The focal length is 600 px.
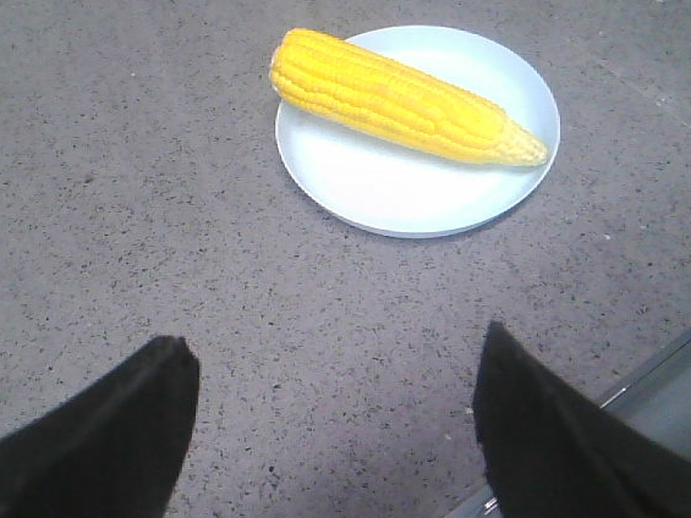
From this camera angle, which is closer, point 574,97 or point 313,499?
point 313,499

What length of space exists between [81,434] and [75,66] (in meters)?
0.463

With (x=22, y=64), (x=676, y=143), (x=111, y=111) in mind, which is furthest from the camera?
(x=22, y=64)

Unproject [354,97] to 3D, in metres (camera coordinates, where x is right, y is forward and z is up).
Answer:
(0.005, 0.365, 0.099)

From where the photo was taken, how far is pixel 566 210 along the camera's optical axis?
1.215 ft

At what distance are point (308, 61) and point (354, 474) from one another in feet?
0.787

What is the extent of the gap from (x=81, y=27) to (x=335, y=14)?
212 mm

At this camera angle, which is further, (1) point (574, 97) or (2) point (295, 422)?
(1) point (574, 97)

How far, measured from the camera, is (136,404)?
9.1 centimetres

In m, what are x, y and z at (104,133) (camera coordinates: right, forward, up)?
(-0.173, 0.427, 0.090)

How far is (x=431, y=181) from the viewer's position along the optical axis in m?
0.383

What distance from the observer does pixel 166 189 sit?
1.300 ft

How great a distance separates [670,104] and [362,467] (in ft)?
1.042

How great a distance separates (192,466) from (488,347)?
23.0 cm

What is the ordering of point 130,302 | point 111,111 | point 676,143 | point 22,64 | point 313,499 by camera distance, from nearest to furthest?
1. point 313,499
2. point 130,302
3. point 676,143
4. point 111,111
5. point 22,64

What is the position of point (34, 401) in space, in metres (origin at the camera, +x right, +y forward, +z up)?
(-0.167, 0.325, -0.077)

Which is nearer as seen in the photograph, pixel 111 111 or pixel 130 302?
pixel 130 302

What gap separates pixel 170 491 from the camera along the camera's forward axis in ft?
0.357

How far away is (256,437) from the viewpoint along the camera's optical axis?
0.308m

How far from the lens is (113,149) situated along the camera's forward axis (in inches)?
16.47

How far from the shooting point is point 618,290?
341 mm

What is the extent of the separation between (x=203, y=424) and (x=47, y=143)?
24.5 cm

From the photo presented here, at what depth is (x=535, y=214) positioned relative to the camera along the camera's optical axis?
37.0cm
